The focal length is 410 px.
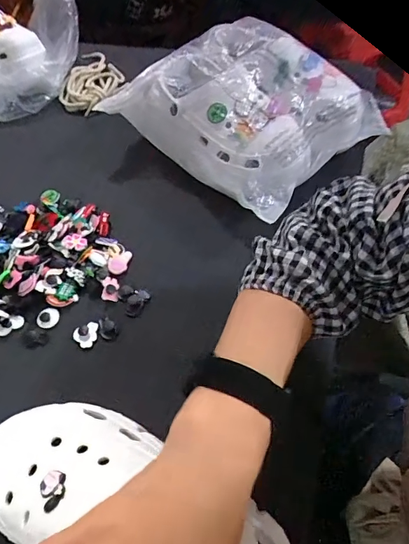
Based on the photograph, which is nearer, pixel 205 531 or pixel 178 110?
pixel 205 531

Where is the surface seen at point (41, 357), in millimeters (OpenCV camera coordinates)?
(-175, 92, 442)

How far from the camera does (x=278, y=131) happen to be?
18.61 inches

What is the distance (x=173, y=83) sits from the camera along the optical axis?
52.9cm

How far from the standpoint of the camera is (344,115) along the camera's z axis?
0.505 m

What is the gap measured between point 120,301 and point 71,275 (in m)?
0.066

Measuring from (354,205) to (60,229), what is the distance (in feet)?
1.154

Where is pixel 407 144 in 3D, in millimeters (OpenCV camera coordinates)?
(415, -262, 844)

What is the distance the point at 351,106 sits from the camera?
503 millimetres

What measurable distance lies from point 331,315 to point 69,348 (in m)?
0.281

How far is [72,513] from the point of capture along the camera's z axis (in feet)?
0.854

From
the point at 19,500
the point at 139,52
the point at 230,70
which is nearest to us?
the point at 19,500

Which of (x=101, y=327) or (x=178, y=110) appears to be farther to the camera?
(x=178, y=110)

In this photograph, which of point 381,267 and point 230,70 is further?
point 230,70

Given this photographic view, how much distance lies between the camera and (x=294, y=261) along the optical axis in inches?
11.49

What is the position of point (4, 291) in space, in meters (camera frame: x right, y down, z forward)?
(-0.221, 0.021, 0.456)

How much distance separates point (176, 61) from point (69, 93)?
233 mm

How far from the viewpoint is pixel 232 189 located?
1.634 feet

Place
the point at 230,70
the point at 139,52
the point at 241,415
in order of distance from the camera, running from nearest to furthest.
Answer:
the point at 241,415, the point at 230,70, the point at 139,52

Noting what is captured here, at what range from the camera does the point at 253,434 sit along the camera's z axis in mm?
231

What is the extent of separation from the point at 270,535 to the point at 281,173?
13.91 inches

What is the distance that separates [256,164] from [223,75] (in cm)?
13.0

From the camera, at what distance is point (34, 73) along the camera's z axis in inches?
26.13
